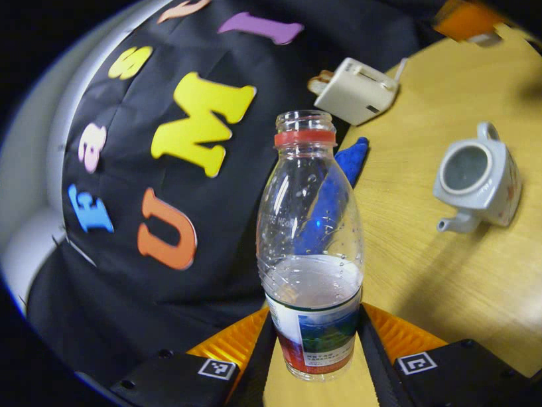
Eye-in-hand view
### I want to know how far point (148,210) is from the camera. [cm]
The depth is 70.6 cm.

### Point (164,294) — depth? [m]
0.717 m.

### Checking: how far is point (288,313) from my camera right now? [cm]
About 9.3 cm from the camera.

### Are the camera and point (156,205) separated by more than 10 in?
Yes

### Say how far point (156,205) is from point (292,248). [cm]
Just about 75.1 cm.

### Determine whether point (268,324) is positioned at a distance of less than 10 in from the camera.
Yes

